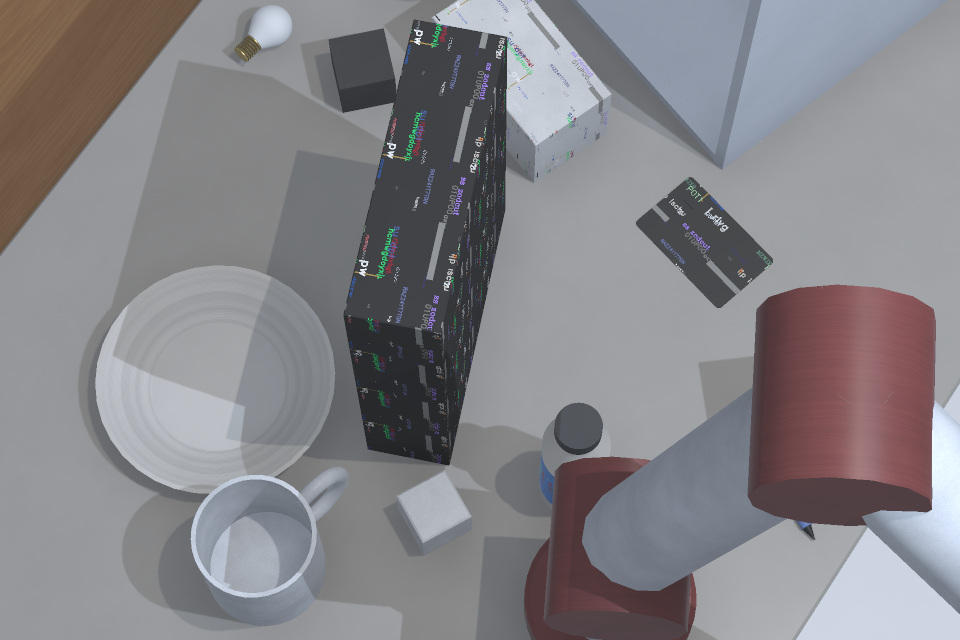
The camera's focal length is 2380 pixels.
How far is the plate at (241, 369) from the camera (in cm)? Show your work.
Physical size ≈ 16.1 cm
Edge pixels: (98, 407), (330, 347)
Apparent size = sqrt((330 - 98)^2 + (407 - 347)^2) = 240 px
Distance = focal length * physical size / apparent size = 2380 * 16.1 / 240 = 159.7 cm
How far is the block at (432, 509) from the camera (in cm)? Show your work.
Physical size ≈ 4.4 cm
Edge pixels: (418, 484), (450, 540)
Apparent size = sqrt((450 - 418)^2 + (540 - 484)^2) = 64 px
Distance = focal length * physical size / apparent size = 2380 * 4.4 / 64 = 163.6 cm
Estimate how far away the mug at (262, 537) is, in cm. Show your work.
Physical size ≈ 8.5 cm
Edge pixels: (193, 520), (323, 552)
Apparent size = sqrt((323 - 193)^2 + (552 - 520)^2) = 134 px
Distance = focal length * physical size / apparent size = 2380 * 8.5 / 134 = 151.0 cm
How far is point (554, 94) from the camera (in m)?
1.623
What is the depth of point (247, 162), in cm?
168.1
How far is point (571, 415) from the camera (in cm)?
147.2
